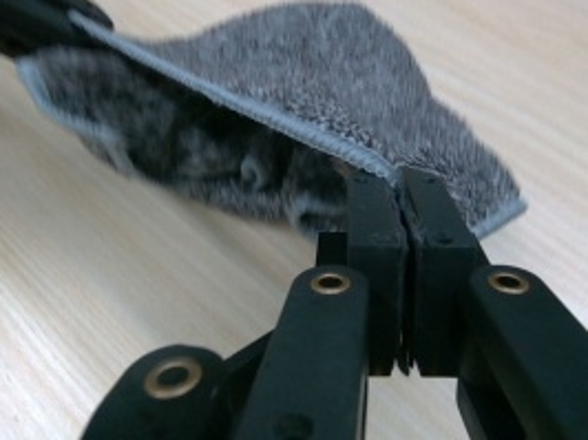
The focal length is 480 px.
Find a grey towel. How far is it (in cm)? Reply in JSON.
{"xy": [306, 105], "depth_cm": 17.8}
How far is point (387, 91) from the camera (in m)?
0.20
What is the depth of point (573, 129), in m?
0.25
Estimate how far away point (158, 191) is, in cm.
21.3
